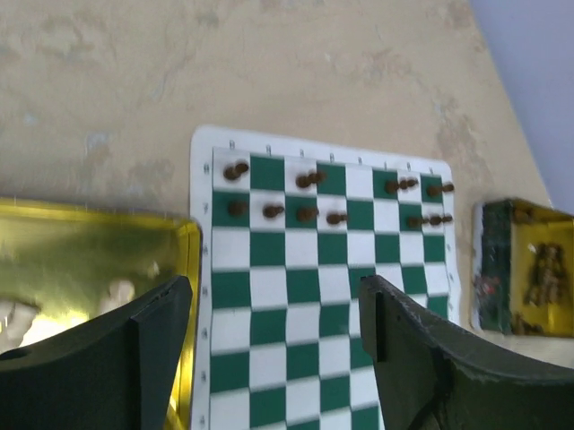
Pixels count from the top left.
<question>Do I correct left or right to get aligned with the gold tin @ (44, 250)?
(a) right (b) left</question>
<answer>b</answer>
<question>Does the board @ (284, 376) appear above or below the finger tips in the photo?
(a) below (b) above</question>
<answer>a</answer>
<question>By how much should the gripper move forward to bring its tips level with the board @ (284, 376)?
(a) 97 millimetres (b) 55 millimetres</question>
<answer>b</answer>
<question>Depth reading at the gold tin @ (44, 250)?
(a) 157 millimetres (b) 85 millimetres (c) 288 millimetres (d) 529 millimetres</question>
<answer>c</answer>
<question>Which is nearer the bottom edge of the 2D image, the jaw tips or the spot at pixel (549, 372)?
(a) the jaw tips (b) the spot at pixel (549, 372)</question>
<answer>b</answer>
